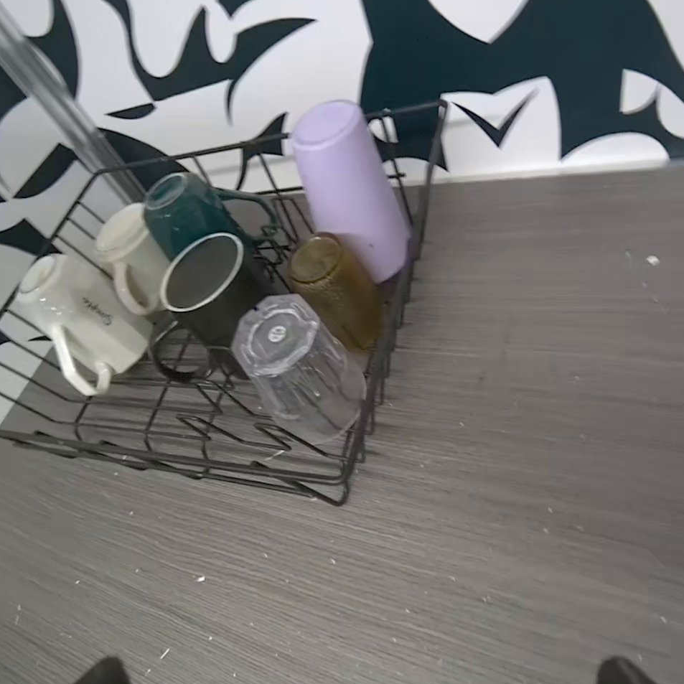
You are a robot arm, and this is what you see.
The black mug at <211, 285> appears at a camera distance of 15.0 inches.
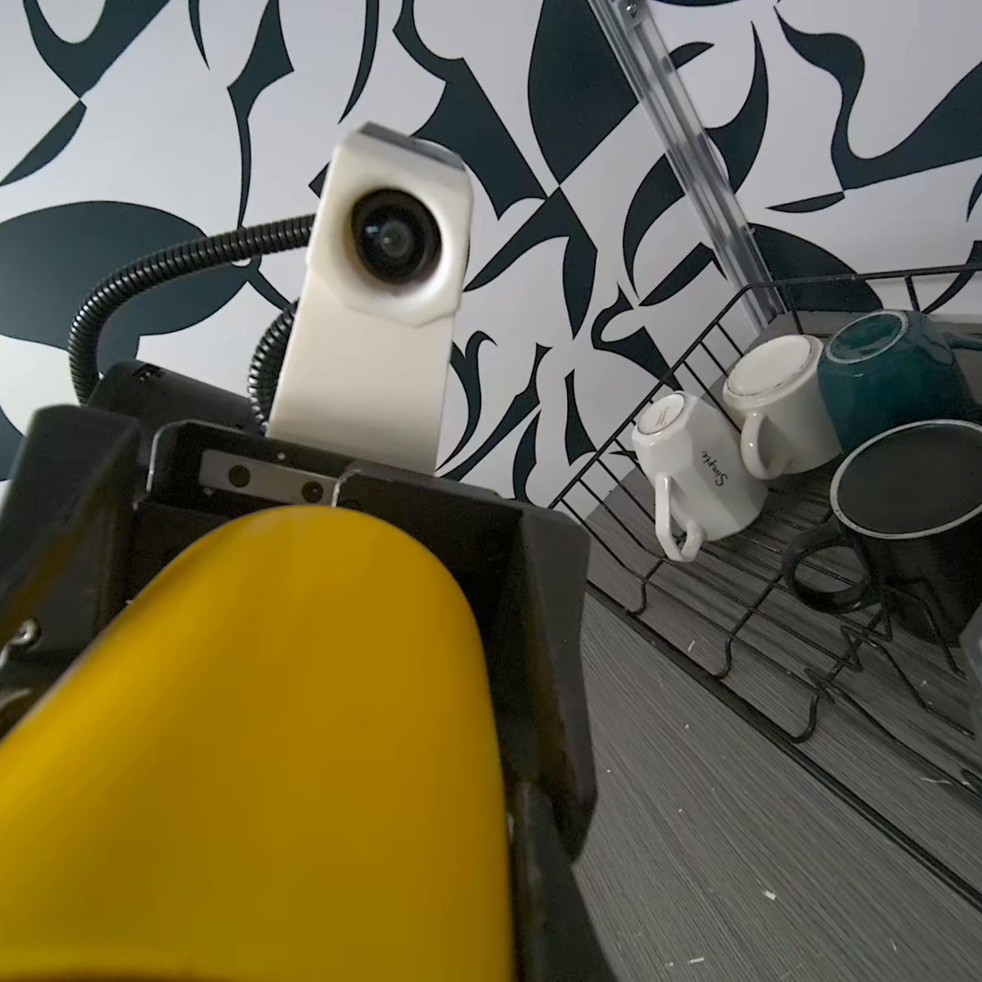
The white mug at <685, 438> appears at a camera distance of 17.3 inches.
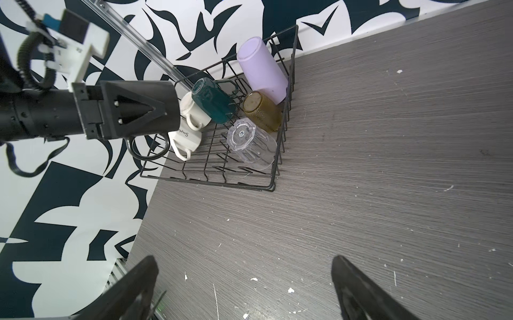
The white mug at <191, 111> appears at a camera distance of 21.2 inches.
